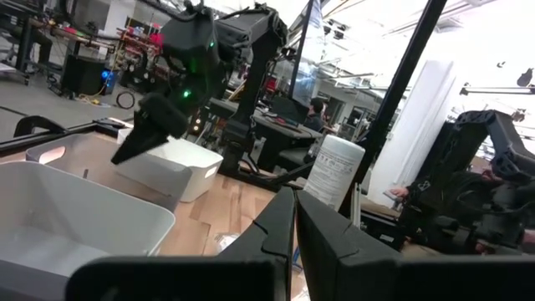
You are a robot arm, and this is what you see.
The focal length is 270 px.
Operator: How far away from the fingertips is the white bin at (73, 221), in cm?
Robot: Around 39.8cm, I'd say.
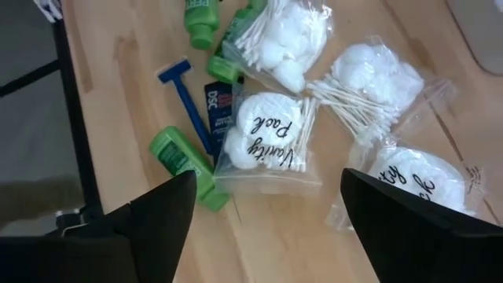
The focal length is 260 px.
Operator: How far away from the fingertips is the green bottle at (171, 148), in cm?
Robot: Around 17.6cm, I'd say.
